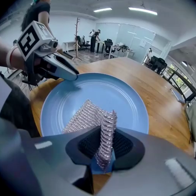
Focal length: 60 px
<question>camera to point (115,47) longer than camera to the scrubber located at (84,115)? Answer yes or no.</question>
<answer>yes</answer>
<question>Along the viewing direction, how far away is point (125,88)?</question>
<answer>6.9 inches</answer>
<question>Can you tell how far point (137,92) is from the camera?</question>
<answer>7.9 inches</answer>
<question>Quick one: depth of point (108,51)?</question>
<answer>100.0 inches</answer>
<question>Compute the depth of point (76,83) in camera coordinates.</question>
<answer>7.1 inches</answer>
